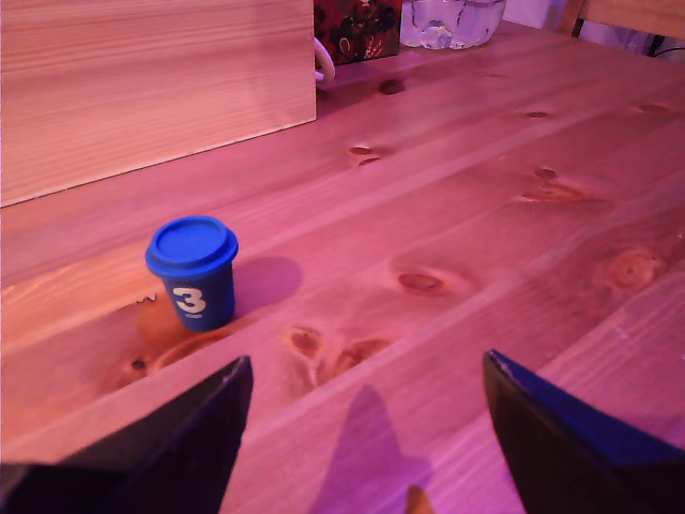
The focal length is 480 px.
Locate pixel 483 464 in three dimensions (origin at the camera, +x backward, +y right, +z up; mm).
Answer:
(-164, 46, -69)

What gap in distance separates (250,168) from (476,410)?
22.0cm

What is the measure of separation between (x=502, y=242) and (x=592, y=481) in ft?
0.65

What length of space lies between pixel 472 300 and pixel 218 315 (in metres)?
0.12

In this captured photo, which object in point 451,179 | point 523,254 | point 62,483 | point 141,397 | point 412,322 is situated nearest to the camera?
point 62,483

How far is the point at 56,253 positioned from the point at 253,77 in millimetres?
172

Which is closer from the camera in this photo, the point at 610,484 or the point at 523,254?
the point at 610,484

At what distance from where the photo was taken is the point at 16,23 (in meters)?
0.24

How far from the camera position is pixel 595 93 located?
17.73 inches

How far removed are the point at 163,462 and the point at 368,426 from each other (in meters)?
0.10

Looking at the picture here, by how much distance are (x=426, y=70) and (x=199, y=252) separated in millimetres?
396

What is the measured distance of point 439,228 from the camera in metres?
0.27

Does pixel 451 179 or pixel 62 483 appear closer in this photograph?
pixel 62 483

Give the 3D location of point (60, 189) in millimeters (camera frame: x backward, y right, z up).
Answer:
(-296, -174, 44)

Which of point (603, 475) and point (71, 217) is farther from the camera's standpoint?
point (71, 217)

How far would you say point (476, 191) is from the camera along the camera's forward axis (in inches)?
12.15

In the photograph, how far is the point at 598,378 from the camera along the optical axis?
192 mm

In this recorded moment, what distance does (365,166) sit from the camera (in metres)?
0.33

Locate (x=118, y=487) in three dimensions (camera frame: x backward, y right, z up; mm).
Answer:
(-70, -33, -33)

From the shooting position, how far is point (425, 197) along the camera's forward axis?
0.986ft

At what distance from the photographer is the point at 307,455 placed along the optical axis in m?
0.17

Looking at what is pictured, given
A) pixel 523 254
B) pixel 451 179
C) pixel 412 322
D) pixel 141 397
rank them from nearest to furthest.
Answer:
pixel 141 397 → pixel 412 322 → pixel 523 254 → pixel 451 179

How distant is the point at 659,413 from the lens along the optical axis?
0.18m
